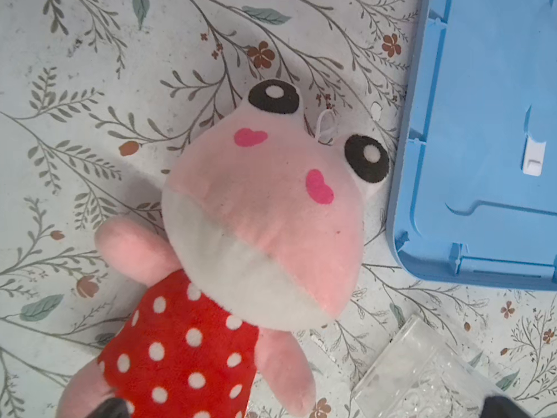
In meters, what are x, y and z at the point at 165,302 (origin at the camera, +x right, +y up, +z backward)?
(-0.054, -0.043, -0.190)

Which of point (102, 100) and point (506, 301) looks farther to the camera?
point (506, 301)

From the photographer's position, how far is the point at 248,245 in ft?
0.54

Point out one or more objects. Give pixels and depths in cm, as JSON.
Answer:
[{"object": "pink plush", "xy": [254, 222], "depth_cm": 16.1}]

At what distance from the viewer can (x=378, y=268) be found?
0.894 ft

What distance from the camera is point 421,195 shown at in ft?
0.87

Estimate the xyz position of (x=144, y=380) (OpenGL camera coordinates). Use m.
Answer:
(-0.064, -0.078, -0.188)

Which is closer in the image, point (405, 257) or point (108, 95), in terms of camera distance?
point (108, 95)

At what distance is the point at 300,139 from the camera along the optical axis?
0.18 meters

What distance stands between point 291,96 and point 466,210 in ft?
0.54

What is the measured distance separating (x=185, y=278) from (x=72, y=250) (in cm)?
8.1

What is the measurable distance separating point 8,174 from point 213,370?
0.15 m

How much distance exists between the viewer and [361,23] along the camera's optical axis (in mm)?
241

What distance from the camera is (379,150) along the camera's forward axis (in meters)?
0.20

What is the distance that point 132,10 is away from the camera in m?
0.21

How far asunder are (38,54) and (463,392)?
37.1 centimetres

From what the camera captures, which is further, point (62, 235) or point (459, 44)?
point (459, 44)

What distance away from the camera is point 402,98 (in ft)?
0.84
